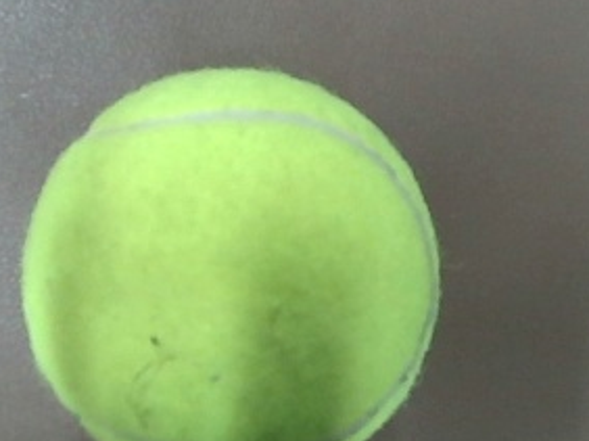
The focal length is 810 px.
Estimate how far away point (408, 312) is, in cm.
11.2
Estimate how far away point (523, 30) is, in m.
0.157
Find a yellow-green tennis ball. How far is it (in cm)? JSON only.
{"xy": [232, 253], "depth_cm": 10.2}
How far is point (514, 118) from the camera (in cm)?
15.8
